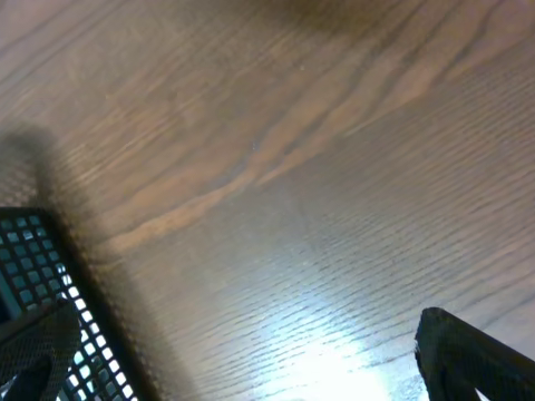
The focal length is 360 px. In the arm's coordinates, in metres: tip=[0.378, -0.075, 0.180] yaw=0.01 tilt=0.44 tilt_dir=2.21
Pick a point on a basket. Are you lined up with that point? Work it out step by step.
Basket: pixel (1, 248)
Spot straight below the gripper: (313, 227)
Gap right in the image: about -0.227 m
Gap up in the image: about -0.017 m
Image right, in the arm's axes = (cos(yaw), sin(yaw)) = (cos(0.01), sin(0.01)) = (1.000, 0.010)
Image up, in the arm's axes = (-sin(yaw), cos(yaw)) = (-0.010, 1.000)
Move = gap right * image right + gap up * image up = -0.227 * (1.000, 0.010) + (-0.017) * (-0.010, 1.000) = (-0.227, -0.019) m
Goal = tip + move = (0.378, -0.075) + (-0.227, -0.019) = (0.151, -0.094) m
Length of the move = sqrt((-0.227)^2 + (-0.019)^2) = 0.228 m
Lined up (within 0.02 m)? 0.228 >= 0.02, so no
